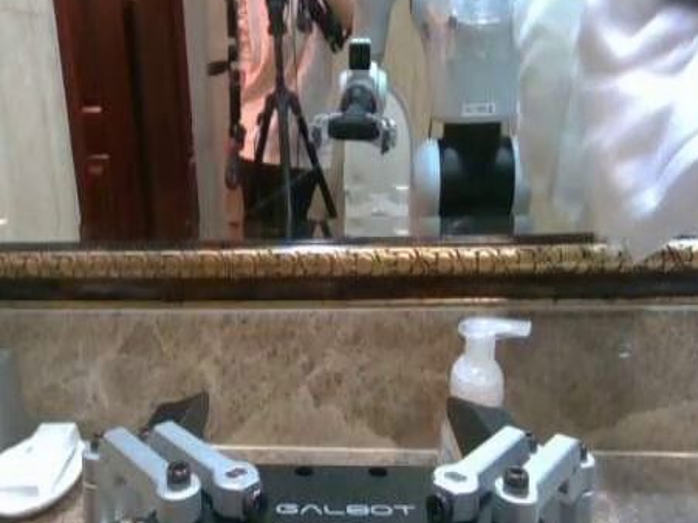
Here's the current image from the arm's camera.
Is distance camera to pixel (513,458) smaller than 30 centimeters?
Yes
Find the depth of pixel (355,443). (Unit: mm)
Approximately 514 millimeters.
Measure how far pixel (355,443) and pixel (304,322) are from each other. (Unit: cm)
About 10.8 centimeters.
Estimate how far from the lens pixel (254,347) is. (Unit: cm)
It's about 49.5 centimeters away.
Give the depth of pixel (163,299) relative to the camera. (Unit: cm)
About 48.9 centimeters from the camera.
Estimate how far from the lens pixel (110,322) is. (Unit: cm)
Maybe 49.3 centimeters.
